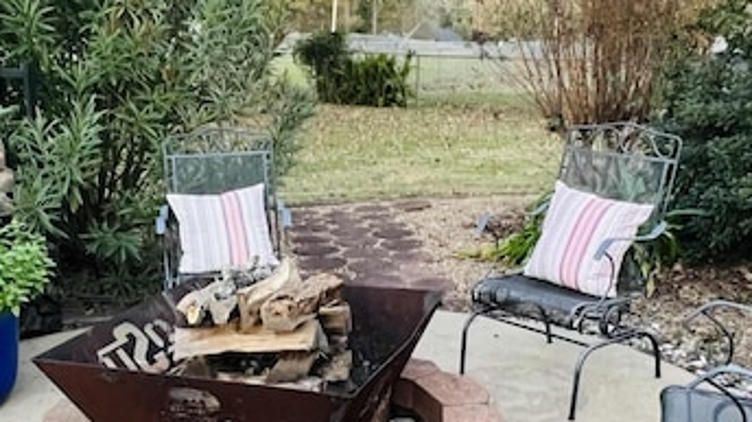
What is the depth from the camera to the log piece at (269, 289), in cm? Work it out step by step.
Edges: (239, 320), (296, 263)
Real size across the line of sight ≈ 23.5 cm
Size in the image = sqrt((296 - 239)^2 + (320 - 263)^2) = 81 px
Focal length ≈ 860 px
Distance = focal length * real size / size in the image = 860 * 23.5 / 81 = 249.5 cm
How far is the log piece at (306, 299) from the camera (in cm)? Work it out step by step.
Edges: (261, 326), (342, 281)
Real size across the line of sight ≈ 26.8 cm
Size in the image = sqrt((342 - 261)^2 + (326 - 281)^2) = 93 px
Distance = focal length * real size / size in the image = 860 * 26.8 / 93 = 247.8 cm
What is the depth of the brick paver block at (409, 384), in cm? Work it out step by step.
Edges: (415, 358), (415, 411)
Real size across the line of sight ≈ 17.8 cm
Size in the image = 411 - 358 = 53 px
Distance = focal length * real size / size in the image = 860 * 17.8 / 53 = 288.8 cm
